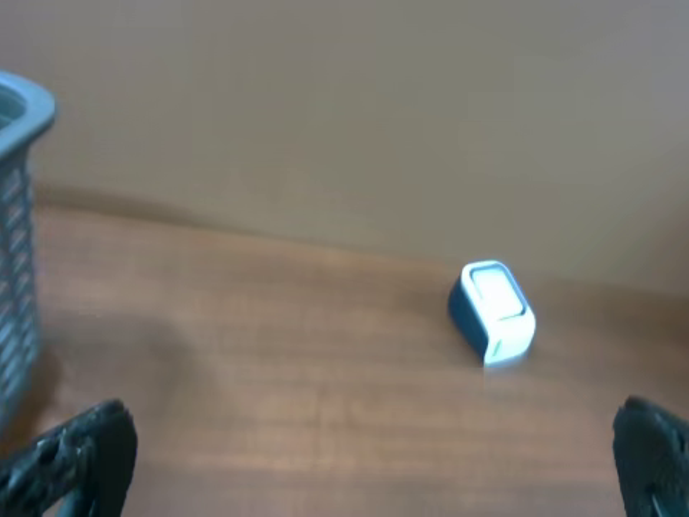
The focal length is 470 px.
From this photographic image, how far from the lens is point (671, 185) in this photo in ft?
2.313

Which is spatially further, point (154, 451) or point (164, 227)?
point (164, 227)

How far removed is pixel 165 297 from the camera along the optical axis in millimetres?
607

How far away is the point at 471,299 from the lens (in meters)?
0.616

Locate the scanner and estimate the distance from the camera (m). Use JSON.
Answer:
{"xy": [494, 310], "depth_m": 0.610}

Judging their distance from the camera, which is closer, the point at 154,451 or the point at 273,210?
the point at 154,451

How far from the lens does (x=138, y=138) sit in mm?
645

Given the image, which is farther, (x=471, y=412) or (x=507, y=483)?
(x=471, y=412)

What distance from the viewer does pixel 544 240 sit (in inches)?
30.29

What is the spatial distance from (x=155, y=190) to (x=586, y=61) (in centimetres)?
62.1

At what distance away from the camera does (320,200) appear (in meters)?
0.712

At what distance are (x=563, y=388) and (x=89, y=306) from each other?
61.4cm

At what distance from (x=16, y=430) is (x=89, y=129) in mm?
381

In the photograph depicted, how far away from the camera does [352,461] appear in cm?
48.0

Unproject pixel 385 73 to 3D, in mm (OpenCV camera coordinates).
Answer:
(53, -236, 594)

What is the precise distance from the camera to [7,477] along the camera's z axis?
7.0 centimetres

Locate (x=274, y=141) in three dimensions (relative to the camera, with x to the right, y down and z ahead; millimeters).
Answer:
(-95, -161, 652)

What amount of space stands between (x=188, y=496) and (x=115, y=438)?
39.3cm
